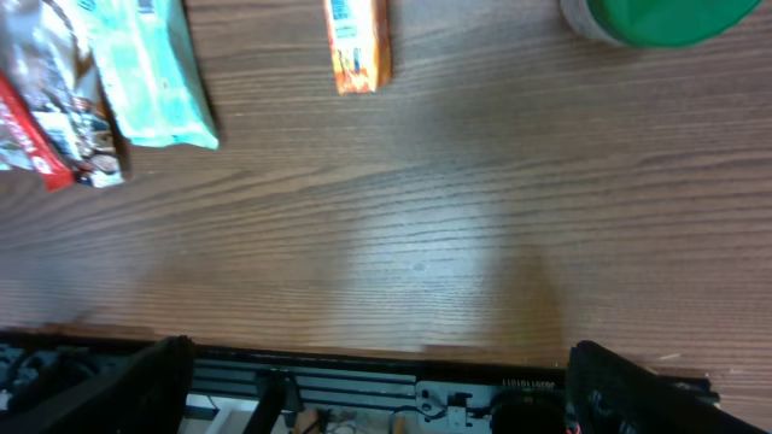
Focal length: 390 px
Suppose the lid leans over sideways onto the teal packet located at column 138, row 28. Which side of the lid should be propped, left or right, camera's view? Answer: Left
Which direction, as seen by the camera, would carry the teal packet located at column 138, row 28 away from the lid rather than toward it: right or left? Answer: Left
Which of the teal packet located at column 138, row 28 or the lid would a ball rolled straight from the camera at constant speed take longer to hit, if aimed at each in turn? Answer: The teal packet
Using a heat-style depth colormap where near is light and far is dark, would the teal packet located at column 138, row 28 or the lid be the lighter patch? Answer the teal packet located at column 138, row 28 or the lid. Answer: The lid
